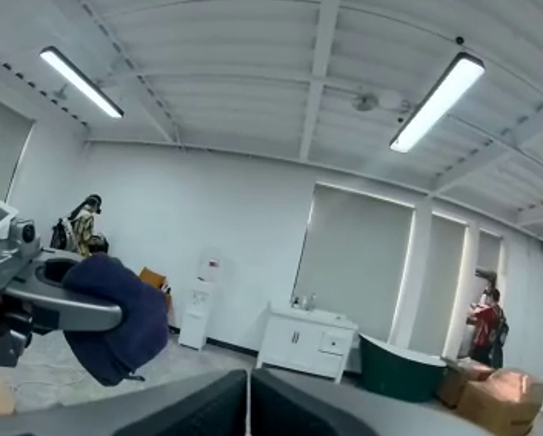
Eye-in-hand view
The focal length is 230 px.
Point (445, 201) is how far from the camera? Answer in m. A rough figure will do.
Answer: 3.2 m.
The cloth at pixel (133, 301) is how far from the camera? Answer in m. A rough figure will do.
Answer: 0.2 m.
Point (311, 190) is how far from the camera? Answer in m. A rough figure will do.
Answer: 3.2 m.
Point (314, 159) is how far from the camera? Answer in m. A rough figure will do.
Answer: 3.1 m.
